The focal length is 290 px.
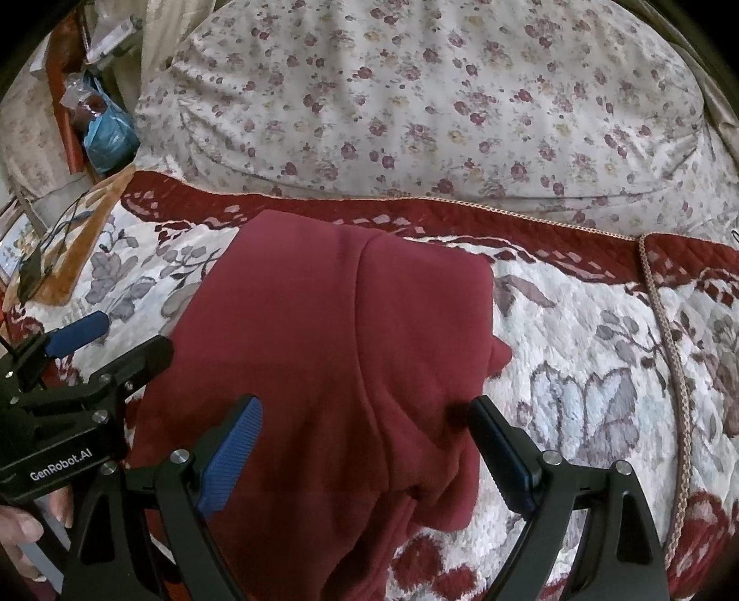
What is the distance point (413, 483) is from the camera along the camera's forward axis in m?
0.09

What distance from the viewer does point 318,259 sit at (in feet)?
0.59

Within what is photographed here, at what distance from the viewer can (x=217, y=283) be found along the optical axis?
17.3cm

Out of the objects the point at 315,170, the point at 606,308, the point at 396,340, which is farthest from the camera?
the point at 315,170

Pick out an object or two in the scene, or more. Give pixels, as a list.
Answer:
- braided cord (669, 351)

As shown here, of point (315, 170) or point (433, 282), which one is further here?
point (315, 170)

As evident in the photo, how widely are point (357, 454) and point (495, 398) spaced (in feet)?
0.38

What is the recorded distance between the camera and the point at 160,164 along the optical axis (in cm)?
50.3

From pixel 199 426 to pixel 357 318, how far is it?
101 millimetres

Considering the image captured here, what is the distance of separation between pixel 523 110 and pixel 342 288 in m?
0.42

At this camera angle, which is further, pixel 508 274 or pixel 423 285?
pixel 508 274

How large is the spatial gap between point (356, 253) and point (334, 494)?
0.442 feet

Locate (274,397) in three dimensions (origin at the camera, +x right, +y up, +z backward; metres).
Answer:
(-0.044, -0.038, -0.128)

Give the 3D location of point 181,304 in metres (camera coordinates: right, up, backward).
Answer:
(-0.203, 0.015, -0.267)

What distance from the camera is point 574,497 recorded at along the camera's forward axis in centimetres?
4.8

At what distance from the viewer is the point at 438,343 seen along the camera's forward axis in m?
0.14

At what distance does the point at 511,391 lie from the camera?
6.87 inches

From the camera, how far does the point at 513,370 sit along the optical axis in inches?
7.26
